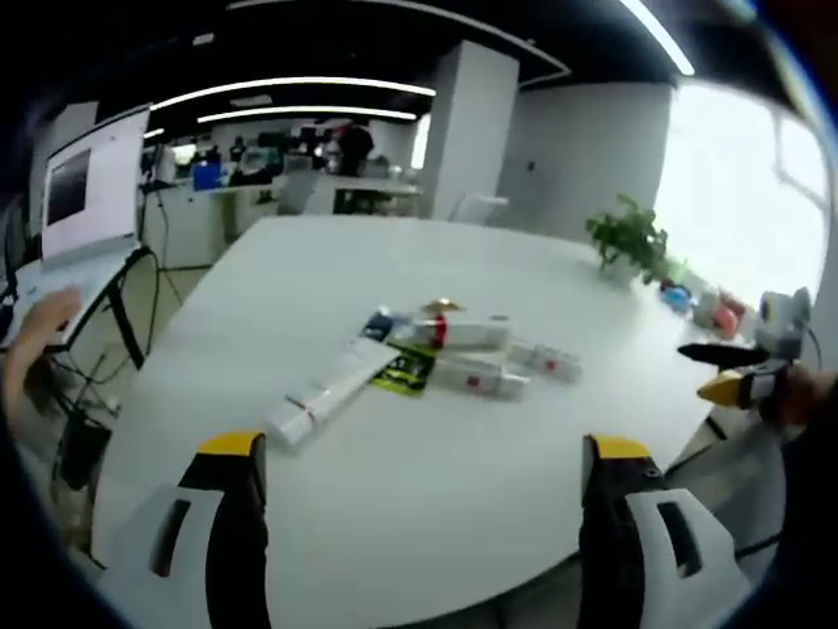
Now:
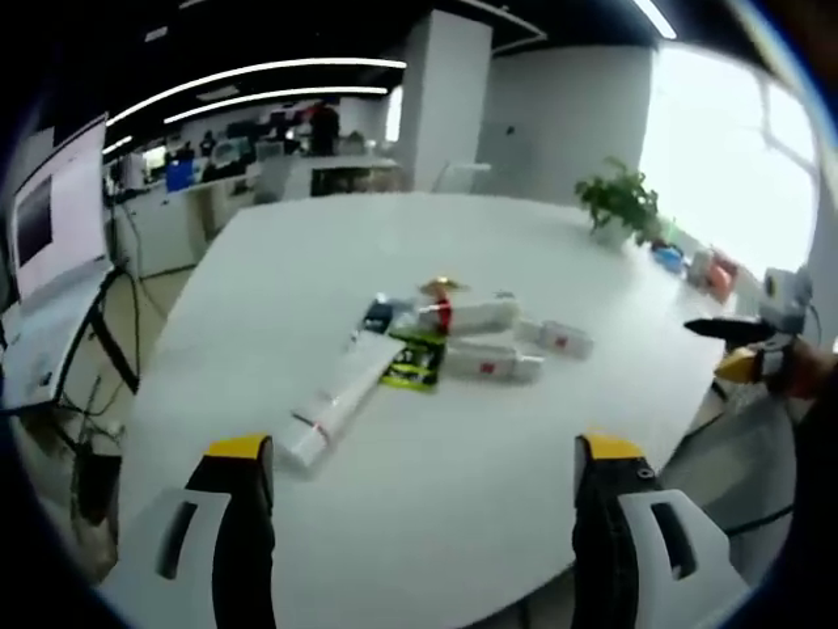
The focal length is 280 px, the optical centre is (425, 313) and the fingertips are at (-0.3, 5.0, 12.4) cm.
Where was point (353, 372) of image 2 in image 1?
[346, 371]
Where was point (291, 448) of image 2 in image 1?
[280, 427]
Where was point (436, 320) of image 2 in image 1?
[432, 334]
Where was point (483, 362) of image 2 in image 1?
[469, 376]
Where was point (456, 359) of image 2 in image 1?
[444, 371]
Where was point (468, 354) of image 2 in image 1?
[456, 367]
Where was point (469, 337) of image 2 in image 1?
[461, 353]
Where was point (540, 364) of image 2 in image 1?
[525, 384]
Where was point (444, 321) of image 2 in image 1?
[439, 336]
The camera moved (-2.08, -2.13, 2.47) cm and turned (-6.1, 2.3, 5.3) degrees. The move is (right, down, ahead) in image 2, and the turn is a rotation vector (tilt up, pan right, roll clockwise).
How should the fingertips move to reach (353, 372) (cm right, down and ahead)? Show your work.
In image 1: (346, 371)
Lens distortion: small
Corrected for the turn = (346, 371) rotated by (6.1, -2.3, -5.3) degrees = (340, 348)
Parallax in y = 348 - 372 = -24 px
Pixels from centre = 348 - 313 = 35 px
Depth = (focal length * move down - pixels from centre * move ahead) / parallax = (280 * (-2.13) - 35 * 2.47) / (-24) = (-596.4 - 86.45) / (-24) = -682.85 / (-24) = 28.5 cm
Right of the camera: about -7.7 cm
Down from the camera: about 6.2 cm
Offset = (right, down, depth) - fingertips = (-7.7, 6.2, 28.5) - (-0.3, 5.0, 12.4) = (-7.4, 1.2, 16.1) cm
Would closing now pinch that exact spot? no
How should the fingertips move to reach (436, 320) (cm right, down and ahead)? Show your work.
In image 1: (432, 334)
Lens distortion: small
Corrected for the turn = (432, 334) rotated by (6.1, -2.3, -5.3) degrees = (421, 304)
Parallax in y = 304 - 320 = -16 px
Pixels from centre = 304 - 313 = -9 px
Depth = (focal length * move down - pixels from centre * move ahead) / parallax = (280 * (-2.13) - (-9) * 2.47) / (-16) = (-596.4 - (-22.23)) / (-16) = -574.17 / (-16) = 35.9 cm
Right of the camera = (x - centre x) * depth / focal length = (436 - 425) * 35.9 / 280 = 1.4 cm
Down from the camera = (y - centre y) * depth / focal length = (320 - 313) * 35.9 / 280 = 0.9 cm
Offset = (right, down, depth) - fingertips = (1.4, 0.9, 35.9) - (-0.3, 5.0, 12.4) = (1.7, -4.1, 23.5) cm
Would closing now pinch that exact spot? no
